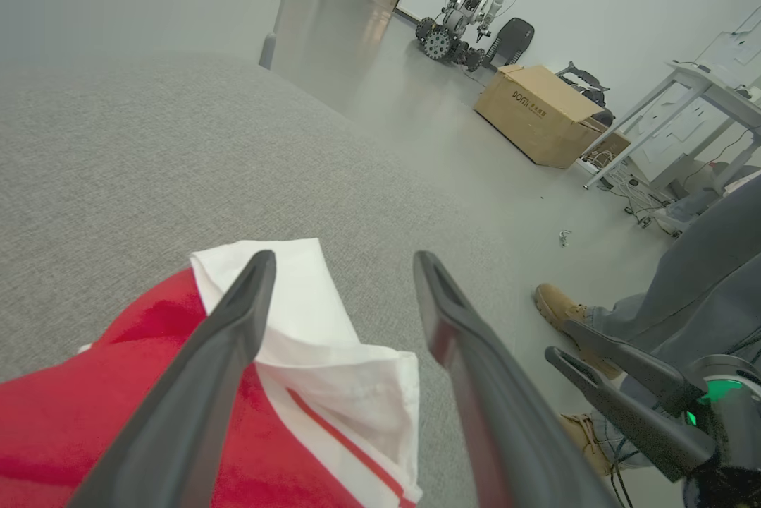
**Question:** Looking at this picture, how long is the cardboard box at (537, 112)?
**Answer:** Around 0.72 meters.

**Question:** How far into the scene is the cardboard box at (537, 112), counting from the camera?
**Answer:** Around 1.93 meters.

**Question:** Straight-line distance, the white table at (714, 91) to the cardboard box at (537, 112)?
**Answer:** Around 1.02 meters.

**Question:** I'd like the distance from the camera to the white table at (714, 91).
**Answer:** Around 1.83 meters.

